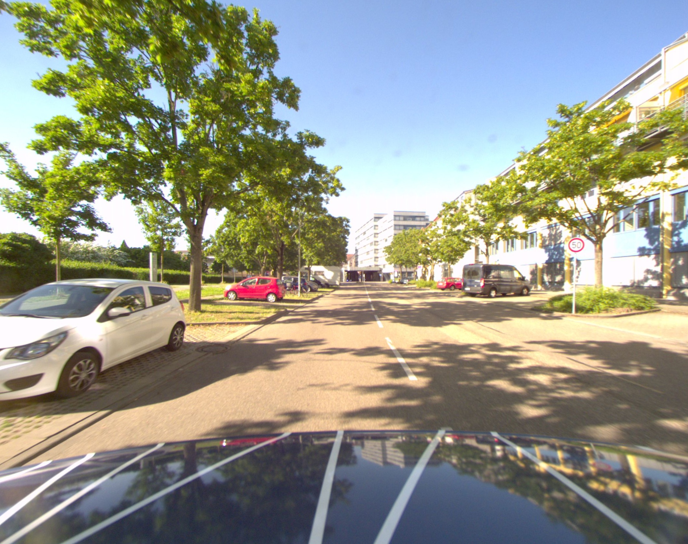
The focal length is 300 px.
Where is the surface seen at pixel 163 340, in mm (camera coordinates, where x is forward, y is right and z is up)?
(5713, -3498, -1329)

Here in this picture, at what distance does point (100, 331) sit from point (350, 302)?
1539 centimetres

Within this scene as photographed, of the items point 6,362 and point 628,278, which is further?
point 628,278

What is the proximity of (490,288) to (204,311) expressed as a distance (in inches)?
710

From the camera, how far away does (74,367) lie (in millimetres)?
3786

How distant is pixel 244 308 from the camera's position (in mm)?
13705

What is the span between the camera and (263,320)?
10.6 meters

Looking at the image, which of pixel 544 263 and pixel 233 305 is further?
pixel 544 263

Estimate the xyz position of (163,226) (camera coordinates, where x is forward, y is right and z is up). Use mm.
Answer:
(22599, -13681, 3446)

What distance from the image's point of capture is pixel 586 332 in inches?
349

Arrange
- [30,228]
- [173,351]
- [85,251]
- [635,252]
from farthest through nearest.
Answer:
[85,251], [635,252], [30,228], [173,351]

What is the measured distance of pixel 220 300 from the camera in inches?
683

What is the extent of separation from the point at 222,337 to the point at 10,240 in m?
16.8

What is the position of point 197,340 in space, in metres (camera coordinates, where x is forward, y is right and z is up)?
(7.69, -3.80, -1.80)

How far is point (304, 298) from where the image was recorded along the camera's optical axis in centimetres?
2064

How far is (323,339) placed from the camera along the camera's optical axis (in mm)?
8028

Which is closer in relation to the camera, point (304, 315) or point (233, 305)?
point (304, 315)

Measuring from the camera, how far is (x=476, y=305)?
16.8 meters

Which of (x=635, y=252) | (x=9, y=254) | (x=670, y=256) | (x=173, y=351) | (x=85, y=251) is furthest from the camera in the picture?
(x=85, y=251)

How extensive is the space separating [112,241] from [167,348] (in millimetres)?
61481

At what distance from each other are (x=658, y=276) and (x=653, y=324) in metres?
11.1

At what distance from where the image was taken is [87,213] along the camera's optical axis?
13.1 m

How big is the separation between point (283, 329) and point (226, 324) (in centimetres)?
185
